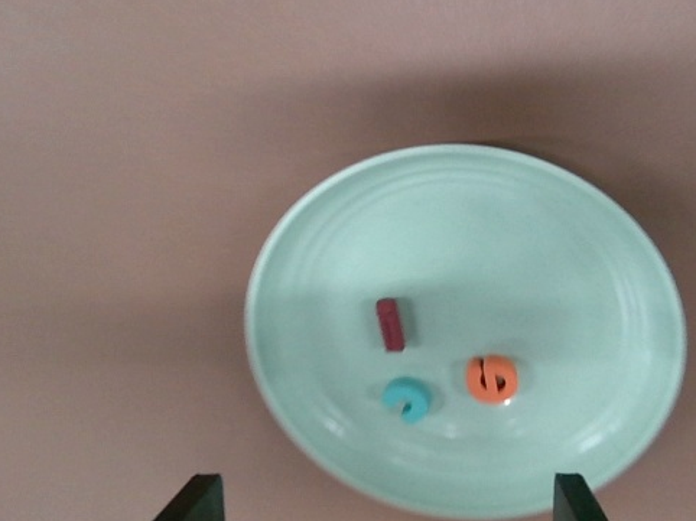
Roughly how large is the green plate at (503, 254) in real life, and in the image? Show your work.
Actual size ≈ 19.3 cm
Edges: (246, 331), (683, 331)
Size in the image = 683 − 246 = 437 px
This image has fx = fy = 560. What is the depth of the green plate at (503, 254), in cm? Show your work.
Depth = focal length × actual size ÷ size in the image = 560 × 19.3 ÷ 437 = 24.7 cm
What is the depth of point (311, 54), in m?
0.23
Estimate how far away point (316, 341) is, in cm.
27.9
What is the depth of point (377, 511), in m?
0.34
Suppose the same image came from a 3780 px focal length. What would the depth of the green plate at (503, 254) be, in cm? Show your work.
Depth = focal length × actual size ÷ size in the image = 3780 × 19.3 ÷ 437 = 166.9 cm
